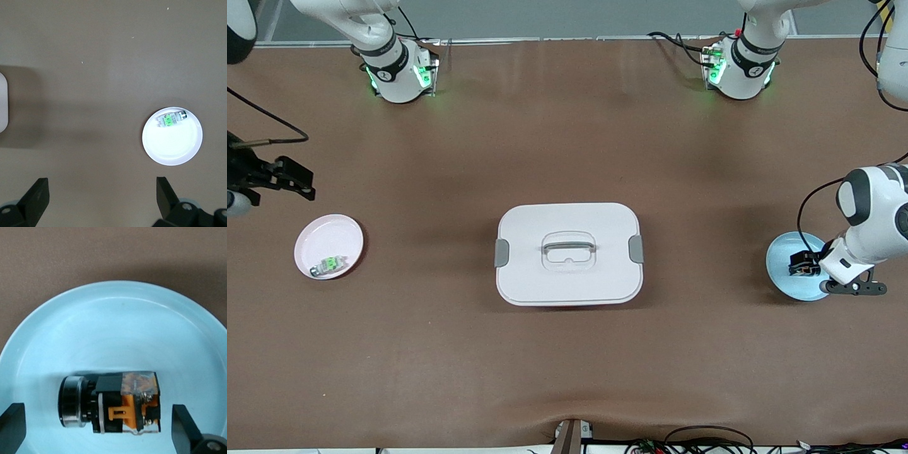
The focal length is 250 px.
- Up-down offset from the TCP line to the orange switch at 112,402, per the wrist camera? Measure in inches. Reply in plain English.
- That's 0.5 inches up, gripper frame.
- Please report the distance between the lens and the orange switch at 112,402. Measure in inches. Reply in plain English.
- Close to 6.2 inches.
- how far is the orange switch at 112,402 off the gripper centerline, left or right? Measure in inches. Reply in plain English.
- 0.3 inches to the right, more or less.
